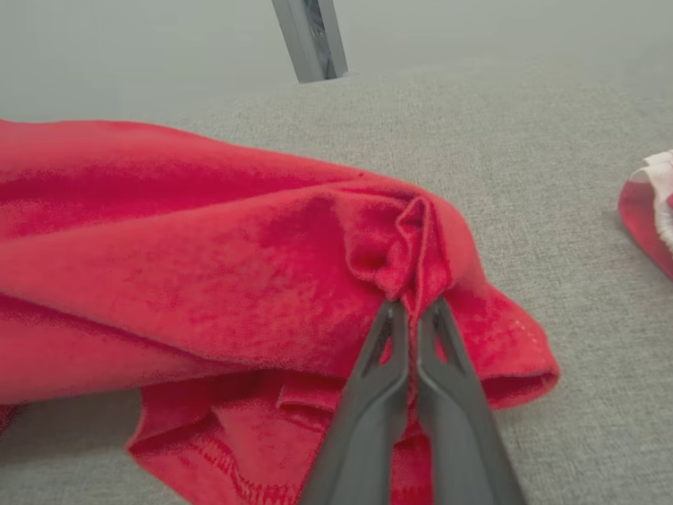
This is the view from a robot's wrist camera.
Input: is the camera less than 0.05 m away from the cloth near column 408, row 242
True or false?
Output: false
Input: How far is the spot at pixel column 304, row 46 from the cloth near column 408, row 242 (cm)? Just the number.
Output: 57.0
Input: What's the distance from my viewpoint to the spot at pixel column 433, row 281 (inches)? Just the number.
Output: 3.8
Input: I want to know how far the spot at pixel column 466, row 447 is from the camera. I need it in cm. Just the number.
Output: 6.0
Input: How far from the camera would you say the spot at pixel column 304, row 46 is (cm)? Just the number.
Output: 59.9
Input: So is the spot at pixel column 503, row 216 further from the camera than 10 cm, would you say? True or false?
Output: true
